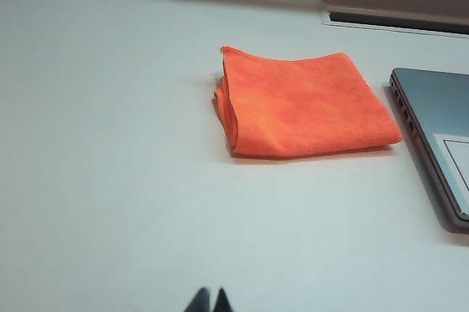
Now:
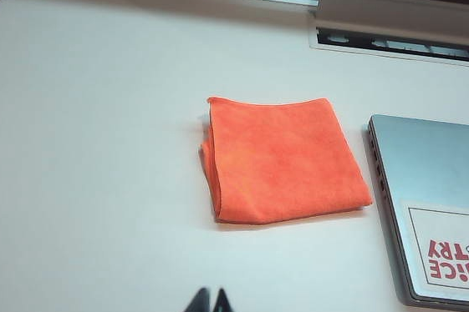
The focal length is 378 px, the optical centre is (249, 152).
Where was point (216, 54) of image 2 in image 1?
[228, 28]
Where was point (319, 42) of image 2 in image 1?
[332, 20]
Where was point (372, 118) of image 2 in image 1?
[394, 71]
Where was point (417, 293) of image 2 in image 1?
[465, 212]
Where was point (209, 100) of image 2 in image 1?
[222, 50]
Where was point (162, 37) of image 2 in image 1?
[173, 15]
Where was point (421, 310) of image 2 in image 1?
[466, 237]
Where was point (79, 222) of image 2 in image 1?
[84, 155]
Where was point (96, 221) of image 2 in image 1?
[103, 154]
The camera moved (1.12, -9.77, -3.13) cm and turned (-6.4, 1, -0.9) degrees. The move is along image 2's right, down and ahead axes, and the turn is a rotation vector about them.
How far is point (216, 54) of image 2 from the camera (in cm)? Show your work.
In image 1: (228, 28)
Lens distortion: small
Corrected for the turn = (228, 28) rotated by (6.4, -1, 0.9) degrees = (223, -21)
Disparity in y = -21 - 54 = -75 px
Pixels from centre = -21 - 152 = -173 px
Depth = (focal length × move down - pixels from centre × move ahead) / disparity = (378 × (-9.77) - (-173) × (-3.13)) / (-75) = (-3693.06 - 541.49) / (-75) = -4234.55 / (-75) = 56.5 cm
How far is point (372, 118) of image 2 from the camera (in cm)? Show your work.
In image 1: (394, 71)
Lens distortion: small
Corrected for the turn = (394, 71) rotated by (6.4, -1, 0.9) degrees = (392, 29)
Disparity in y = 29 - 118 = -89 px
Pixels from centre = 29 - 152 = -123 px
Depth = (focal length × move down - pixels from centre × move ahead) / disparity = (378 × (-9.77) - (-123) × (-3.13)) / (-89) = (-3693.06 - 384.99) / (-89) = -4078.05 / (-89) = 45.8 cm
